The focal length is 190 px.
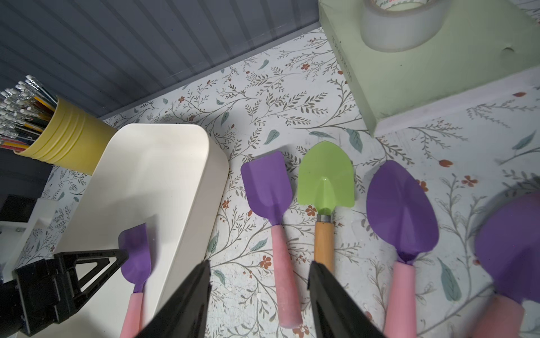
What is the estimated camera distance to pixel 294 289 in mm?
216

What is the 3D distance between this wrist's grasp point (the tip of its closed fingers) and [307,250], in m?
0.169

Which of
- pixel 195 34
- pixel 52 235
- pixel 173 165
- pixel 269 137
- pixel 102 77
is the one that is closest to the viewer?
pixel 269 137

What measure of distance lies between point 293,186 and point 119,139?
35.0cm

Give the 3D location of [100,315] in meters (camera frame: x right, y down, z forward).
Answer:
(-0.275, 0.239, 0.322)

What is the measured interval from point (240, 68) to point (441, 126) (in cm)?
36.8

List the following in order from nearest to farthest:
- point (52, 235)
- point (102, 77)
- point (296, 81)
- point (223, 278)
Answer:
point (223, 278)
point (296, 81)
point (52, 235)
point (102, 77)

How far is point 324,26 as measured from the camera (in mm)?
358

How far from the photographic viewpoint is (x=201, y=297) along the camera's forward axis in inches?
3.01

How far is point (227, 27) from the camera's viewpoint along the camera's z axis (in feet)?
1.391

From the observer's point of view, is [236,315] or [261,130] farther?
[261,130]

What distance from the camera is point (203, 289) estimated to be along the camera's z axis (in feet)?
0.261

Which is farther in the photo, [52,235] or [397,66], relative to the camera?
[52,235]

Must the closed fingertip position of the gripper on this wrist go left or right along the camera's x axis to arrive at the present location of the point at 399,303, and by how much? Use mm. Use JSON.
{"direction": "right", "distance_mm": 121}

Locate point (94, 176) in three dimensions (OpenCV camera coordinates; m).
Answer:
(-0.304, 0.018, 0.345)

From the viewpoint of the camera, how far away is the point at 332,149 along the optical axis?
271mm

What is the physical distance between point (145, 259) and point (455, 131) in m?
0.469

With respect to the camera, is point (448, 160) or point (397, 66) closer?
point (448, 160)

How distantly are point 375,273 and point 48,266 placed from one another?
35.7 centimetres

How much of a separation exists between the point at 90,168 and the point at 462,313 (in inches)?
23.53

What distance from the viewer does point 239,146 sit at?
1.136 ft

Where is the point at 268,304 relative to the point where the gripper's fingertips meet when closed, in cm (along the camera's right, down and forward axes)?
(0.8, 11.3, 14.4)

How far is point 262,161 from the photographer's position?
29.5 centimetres

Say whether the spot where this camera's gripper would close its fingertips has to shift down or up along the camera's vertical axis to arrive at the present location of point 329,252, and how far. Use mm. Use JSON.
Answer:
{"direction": "down", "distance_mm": 42}

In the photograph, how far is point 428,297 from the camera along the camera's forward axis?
19.0 centimetres

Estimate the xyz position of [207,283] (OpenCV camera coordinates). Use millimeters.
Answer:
(-24, 49, 84)

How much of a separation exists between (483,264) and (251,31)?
1.667 feet
